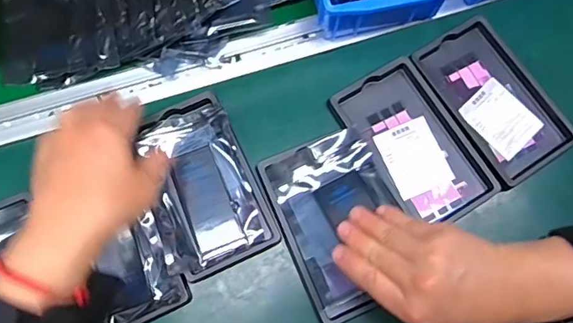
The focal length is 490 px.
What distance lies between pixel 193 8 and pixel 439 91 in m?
0.255

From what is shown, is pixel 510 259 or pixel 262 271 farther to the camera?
pixel 262 271

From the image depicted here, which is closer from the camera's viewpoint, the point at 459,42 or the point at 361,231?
the point at 361,231

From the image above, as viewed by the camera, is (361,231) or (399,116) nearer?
(361,231)

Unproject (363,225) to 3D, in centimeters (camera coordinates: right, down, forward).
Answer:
(6.4, 5.3, 41.2)

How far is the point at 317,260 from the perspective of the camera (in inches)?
17.36

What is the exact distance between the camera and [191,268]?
0.435m

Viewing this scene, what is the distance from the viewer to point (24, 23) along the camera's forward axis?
526mm

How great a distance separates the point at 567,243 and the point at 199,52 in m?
0.359

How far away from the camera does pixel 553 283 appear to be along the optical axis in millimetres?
352

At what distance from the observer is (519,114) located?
49.4 cm

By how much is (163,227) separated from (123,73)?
16.5 cm

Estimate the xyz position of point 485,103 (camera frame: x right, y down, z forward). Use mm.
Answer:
(199, -58, 495)

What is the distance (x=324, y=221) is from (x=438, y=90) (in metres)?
0.173

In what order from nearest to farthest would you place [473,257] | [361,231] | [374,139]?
[473,257]
[361,231]
[374,139]

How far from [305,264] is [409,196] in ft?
0.386

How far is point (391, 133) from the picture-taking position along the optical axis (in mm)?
481

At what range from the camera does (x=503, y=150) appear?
18.96 inches

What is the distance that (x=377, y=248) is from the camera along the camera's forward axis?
39.1cm

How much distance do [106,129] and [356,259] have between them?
0.215 metres

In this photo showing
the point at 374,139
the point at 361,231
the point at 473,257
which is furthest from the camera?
the point at 374,139

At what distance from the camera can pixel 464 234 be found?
0.370 meters

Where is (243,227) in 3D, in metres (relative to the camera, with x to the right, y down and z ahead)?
(-0.040, 0.061, 0.451)
